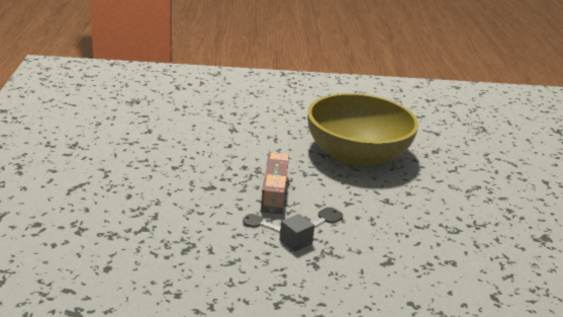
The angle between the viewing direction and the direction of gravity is 60 deg.
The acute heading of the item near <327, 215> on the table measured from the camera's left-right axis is 47 deg.
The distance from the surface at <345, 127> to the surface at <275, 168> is 0.184 meters.
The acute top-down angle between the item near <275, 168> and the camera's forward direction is 1 deg.
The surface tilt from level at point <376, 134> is 39 deg.
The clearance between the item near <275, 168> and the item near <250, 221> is 0.010 meters.
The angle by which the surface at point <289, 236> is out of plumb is 0 deg.
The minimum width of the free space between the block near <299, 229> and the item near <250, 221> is 0.009 meters.
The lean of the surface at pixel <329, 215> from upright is 89 deg.
